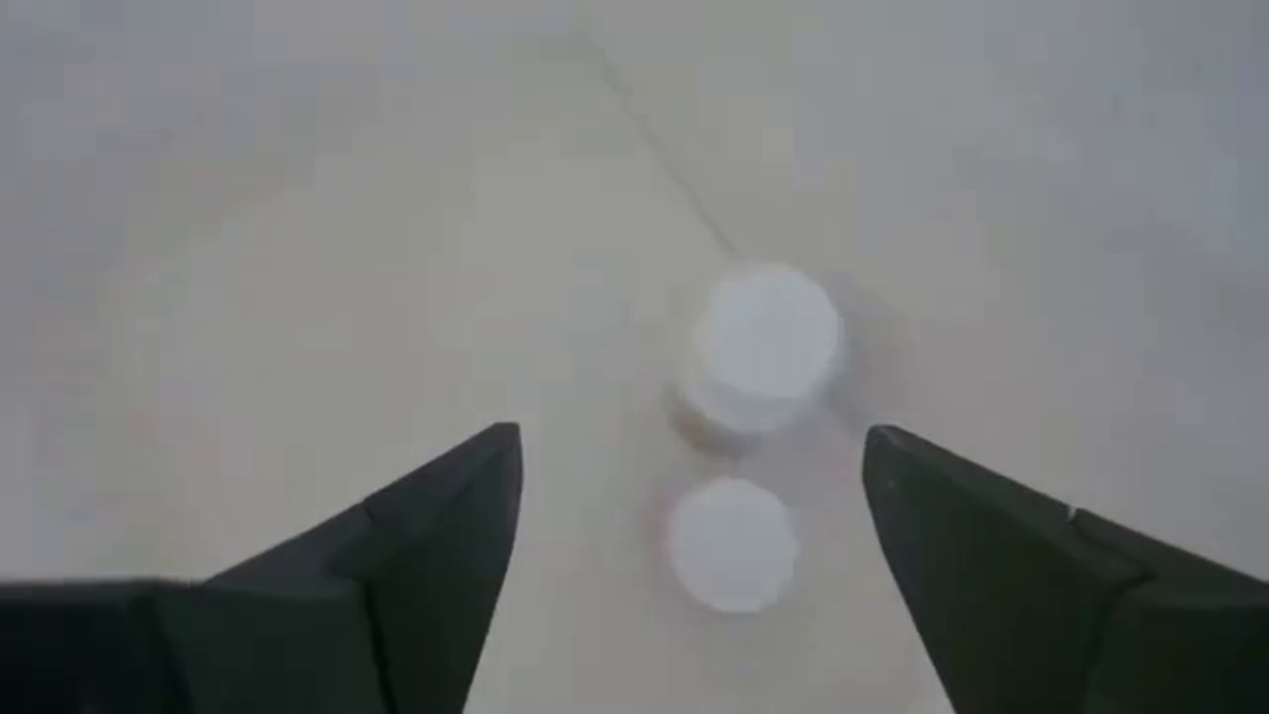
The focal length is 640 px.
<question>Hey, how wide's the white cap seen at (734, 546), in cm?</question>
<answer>3.9</answer>
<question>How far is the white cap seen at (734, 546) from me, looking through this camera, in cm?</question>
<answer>19.2</answer>
